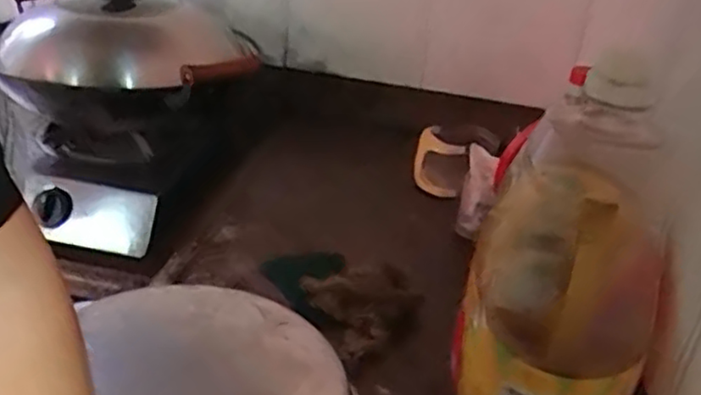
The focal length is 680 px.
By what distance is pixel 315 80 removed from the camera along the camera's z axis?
1.25 meters

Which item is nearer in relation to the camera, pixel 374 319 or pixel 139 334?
pixel 139 334

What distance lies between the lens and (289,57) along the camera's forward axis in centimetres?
127.1

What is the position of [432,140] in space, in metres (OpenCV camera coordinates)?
(0.119, -0.083, 0.988)

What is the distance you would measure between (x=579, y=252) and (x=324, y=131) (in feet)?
2.74

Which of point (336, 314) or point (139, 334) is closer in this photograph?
point (139, 334)

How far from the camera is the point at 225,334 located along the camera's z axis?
62.9 cm

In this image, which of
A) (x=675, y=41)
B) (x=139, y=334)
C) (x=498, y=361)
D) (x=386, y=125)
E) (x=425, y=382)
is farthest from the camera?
(x=386, y=125)

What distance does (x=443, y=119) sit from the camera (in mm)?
1138

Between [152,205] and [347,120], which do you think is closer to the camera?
[152,205]

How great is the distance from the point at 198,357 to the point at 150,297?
0.09 meters

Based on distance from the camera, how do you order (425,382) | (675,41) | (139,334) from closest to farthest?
(139,334) → (425,382) → (675,41)

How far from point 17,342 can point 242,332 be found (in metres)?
0.32

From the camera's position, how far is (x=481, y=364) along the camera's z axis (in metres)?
0.53

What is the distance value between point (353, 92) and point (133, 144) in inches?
16.12

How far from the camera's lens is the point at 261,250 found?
831 millimetres

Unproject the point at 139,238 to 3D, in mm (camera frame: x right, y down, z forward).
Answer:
(-287, 56, 919)

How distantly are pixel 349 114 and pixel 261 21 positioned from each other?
25.5 cm

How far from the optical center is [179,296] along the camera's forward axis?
66.1 centimetres

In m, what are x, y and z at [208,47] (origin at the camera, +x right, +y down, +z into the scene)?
(-0.212, -0.224, 1.014)

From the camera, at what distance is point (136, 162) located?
1025mm

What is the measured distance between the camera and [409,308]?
0.75m

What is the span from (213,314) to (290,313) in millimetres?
76
